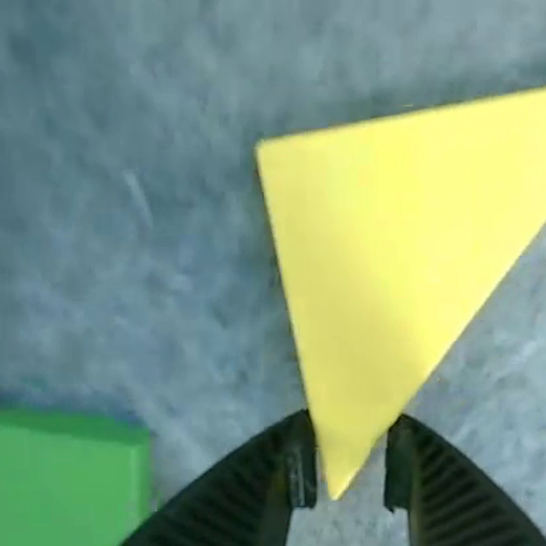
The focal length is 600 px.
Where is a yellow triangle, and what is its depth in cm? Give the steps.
Pixel: (404, 216)
Edges: (296, 134), (496, 285)
Apparent span = √((496 − 296)² + (285 − 134)²) = 251 px
Real span ≈ 4.7 cm
Distance from the camera = focal length × real span / apparent span = 600 × 4.7 / 251 = 11.2 cm
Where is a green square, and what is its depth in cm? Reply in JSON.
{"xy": [60, 478], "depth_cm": 12.7}
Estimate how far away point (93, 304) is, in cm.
12.5
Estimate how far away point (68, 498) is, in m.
0.128
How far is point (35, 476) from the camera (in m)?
0.127
